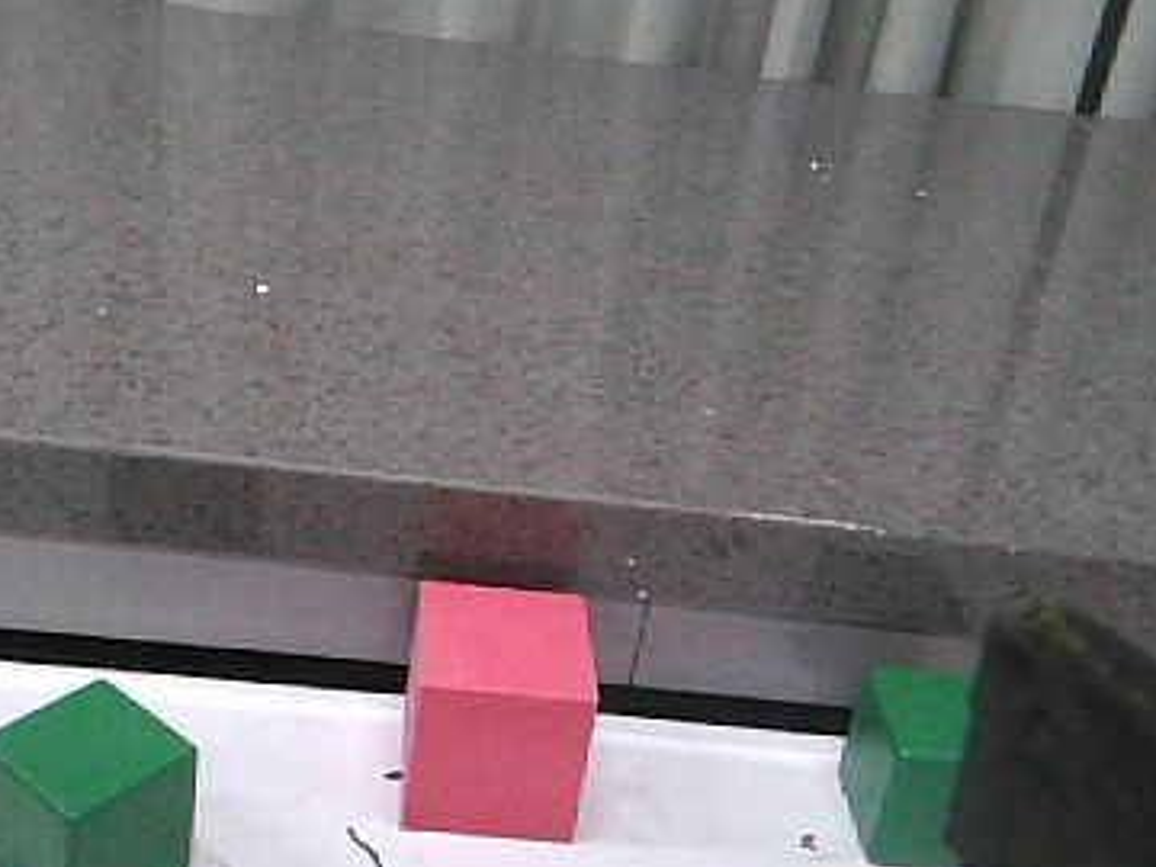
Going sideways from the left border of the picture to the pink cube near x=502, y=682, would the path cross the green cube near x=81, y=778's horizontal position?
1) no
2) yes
2
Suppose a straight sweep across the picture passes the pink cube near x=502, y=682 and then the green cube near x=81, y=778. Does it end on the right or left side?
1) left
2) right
1
